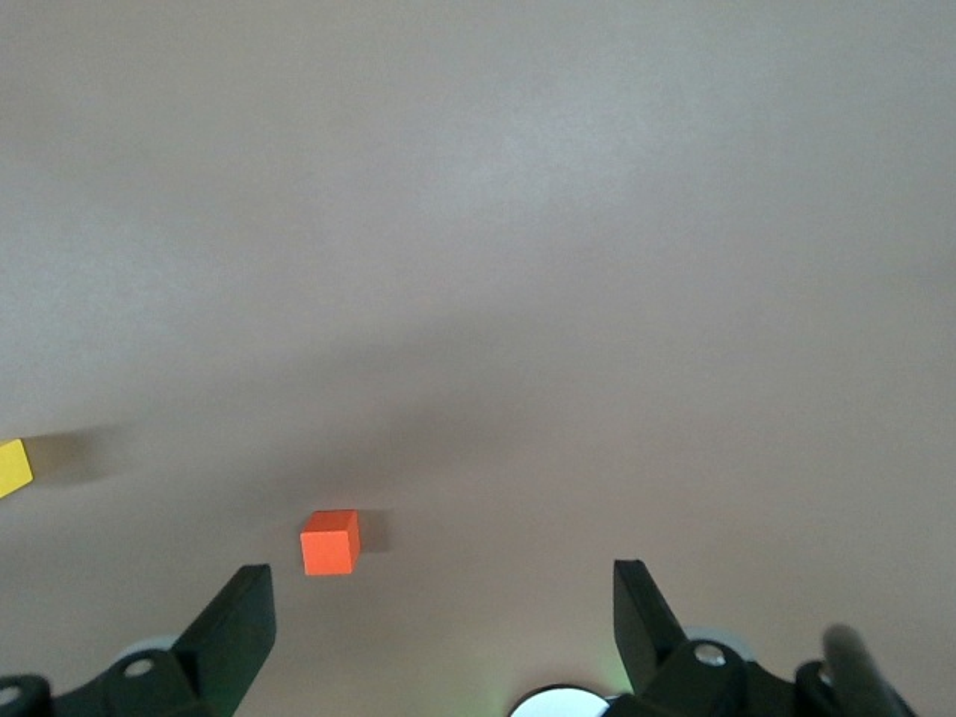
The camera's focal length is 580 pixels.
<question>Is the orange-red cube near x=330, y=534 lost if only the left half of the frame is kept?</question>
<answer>no</answer>
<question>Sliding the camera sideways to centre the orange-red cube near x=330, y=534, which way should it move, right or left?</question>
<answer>left</answer>
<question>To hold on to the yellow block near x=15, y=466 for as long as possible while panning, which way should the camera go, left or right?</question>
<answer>left</answer>
